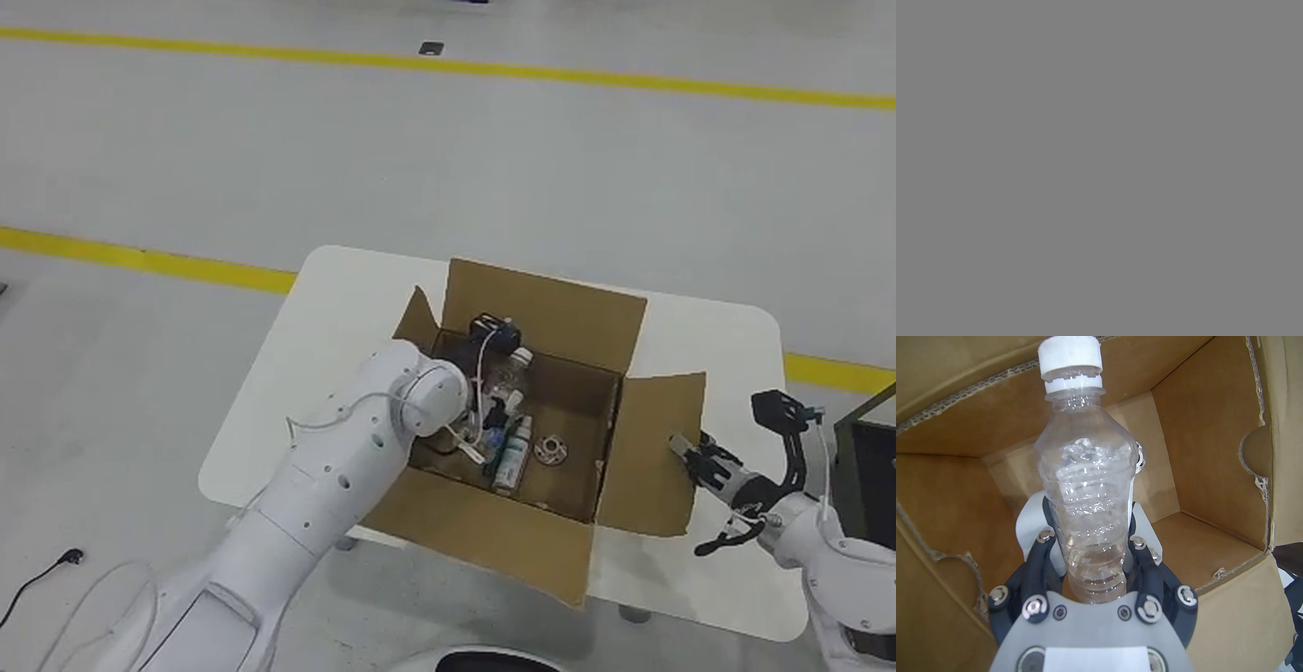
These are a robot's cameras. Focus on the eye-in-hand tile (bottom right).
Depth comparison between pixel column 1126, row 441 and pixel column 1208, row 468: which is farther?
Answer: Pixel column 1208, row 468.
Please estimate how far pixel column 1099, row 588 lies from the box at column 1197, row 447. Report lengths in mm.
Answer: 228 mm.
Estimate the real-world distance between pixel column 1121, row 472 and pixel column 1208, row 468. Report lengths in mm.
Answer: 192 mm.
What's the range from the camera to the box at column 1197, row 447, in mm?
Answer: 212 mm.
